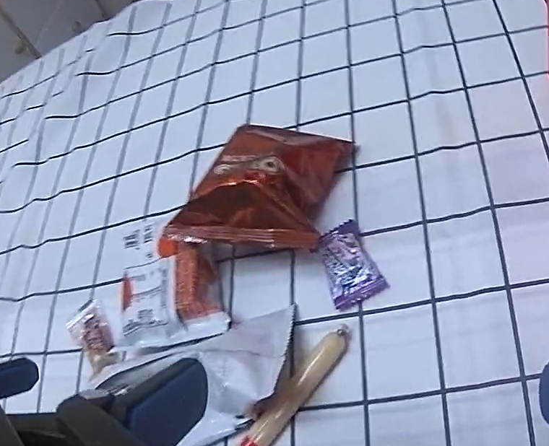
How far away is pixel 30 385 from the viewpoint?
0.230 meters

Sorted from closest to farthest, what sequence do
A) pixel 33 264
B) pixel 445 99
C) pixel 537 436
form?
pixel 537 436 < pixel 445 99 < pixel 33 264

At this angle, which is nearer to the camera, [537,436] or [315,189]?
[537,436]

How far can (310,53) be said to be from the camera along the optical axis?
0.396 metres

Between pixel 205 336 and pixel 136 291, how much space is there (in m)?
0.053

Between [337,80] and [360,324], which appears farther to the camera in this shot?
[337,80]

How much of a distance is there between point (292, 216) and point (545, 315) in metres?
0.133

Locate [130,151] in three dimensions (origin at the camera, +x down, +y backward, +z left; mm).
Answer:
(-57, -423, 117)

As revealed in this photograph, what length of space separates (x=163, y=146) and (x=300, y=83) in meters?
0.115

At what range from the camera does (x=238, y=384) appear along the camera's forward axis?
0.237 meters

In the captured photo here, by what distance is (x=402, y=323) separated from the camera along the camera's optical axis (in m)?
0.259

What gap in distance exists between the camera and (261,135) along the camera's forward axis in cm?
30.9

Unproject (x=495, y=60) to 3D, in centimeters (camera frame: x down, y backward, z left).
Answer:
(-11.0, -32.3, -14.3)

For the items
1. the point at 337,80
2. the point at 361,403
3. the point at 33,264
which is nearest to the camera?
the point at 361,403

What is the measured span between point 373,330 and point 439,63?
18.9cm

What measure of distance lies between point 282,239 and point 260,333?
5.1cm

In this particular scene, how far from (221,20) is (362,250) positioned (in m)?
0.293

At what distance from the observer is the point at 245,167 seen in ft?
0.928

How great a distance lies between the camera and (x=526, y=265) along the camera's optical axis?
24.7 centimetres

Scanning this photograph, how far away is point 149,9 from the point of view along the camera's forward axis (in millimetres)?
529

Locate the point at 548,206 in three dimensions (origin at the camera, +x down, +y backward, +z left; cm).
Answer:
(-0.9, -25.7, -14.3)

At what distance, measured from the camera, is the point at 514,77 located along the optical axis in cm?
31.0

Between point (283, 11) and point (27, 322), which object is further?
point (283, 11)
